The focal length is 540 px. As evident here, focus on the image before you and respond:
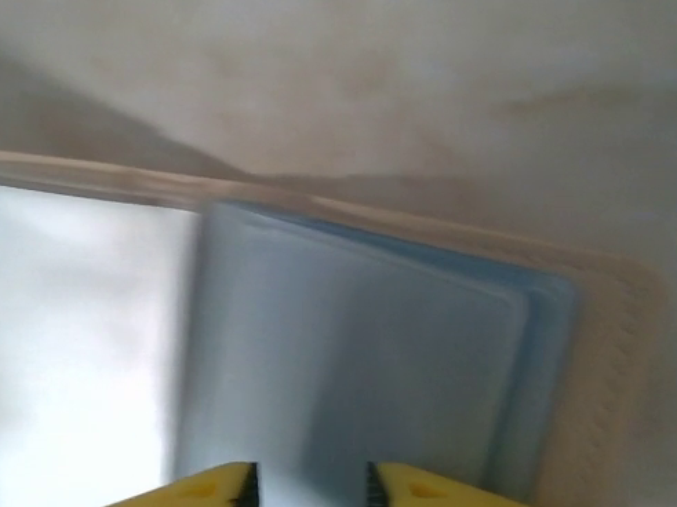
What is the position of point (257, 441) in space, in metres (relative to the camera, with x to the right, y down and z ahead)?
(-0.017, 0.040, 0.111)

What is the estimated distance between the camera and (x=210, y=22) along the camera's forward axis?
4.43 inches

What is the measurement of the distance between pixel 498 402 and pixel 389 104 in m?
0.058

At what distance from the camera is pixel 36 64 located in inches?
5.01

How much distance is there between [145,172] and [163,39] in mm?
29

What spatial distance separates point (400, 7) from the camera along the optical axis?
0.330 feet

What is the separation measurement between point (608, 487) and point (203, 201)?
0.319ft

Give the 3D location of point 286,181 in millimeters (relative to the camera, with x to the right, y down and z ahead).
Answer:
(-11, -15, 111)

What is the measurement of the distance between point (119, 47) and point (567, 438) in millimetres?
122

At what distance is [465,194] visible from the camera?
10.1 cm

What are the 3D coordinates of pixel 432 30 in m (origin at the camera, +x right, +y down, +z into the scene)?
(0.017, -0.040, 0.099)

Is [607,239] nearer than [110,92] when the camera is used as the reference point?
Yes

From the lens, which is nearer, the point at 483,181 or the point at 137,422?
the point at 483,181

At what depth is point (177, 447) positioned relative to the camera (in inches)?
4.71

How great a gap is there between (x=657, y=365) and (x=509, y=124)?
49 mm

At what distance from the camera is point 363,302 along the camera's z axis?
10.1 centimetres

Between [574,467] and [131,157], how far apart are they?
0.111 meters

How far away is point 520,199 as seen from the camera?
9.8 centimetres

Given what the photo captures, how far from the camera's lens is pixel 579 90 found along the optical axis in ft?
0.306

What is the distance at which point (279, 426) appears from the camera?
0.109m

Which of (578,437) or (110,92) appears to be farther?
(110,92)
